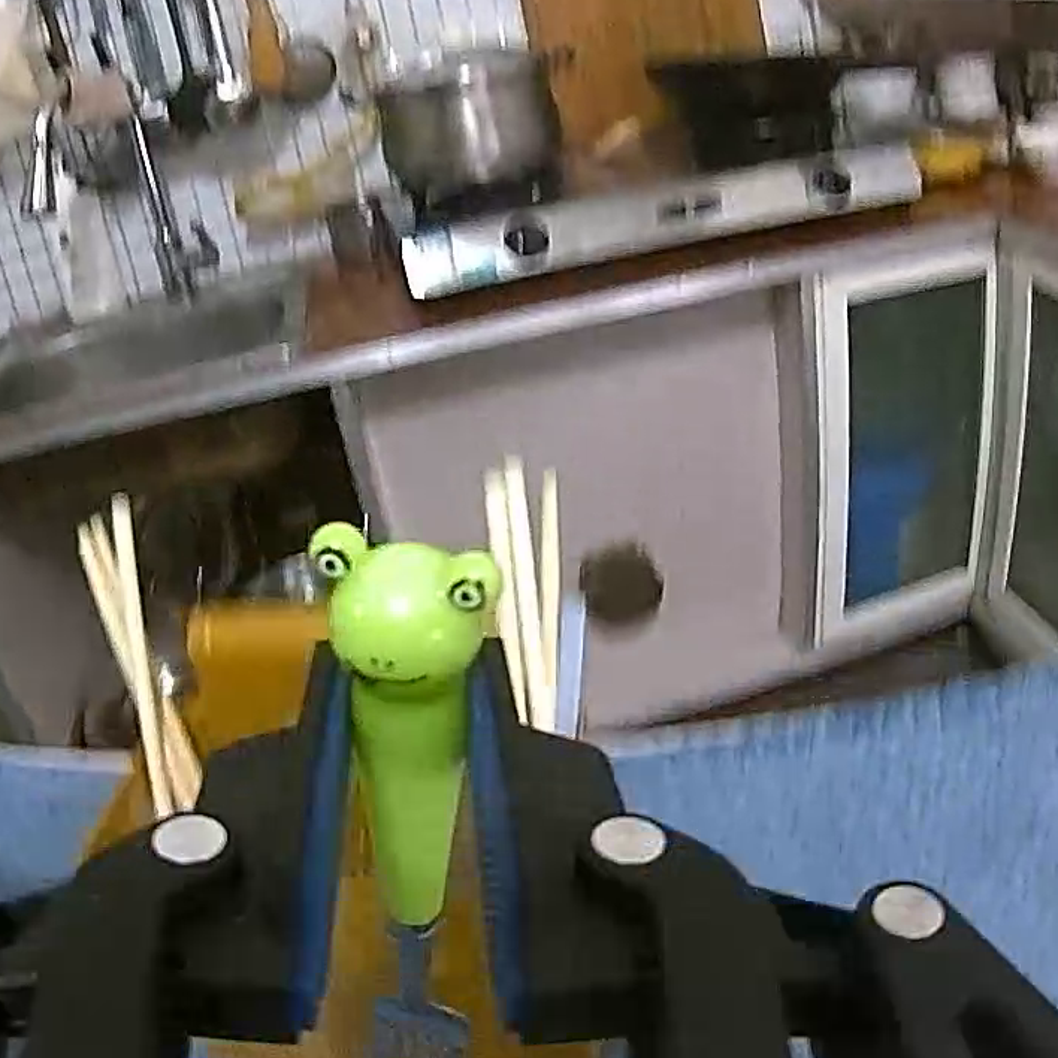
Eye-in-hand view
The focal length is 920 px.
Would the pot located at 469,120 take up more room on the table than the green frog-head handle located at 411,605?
yes
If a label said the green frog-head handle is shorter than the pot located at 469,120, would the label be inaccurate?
no
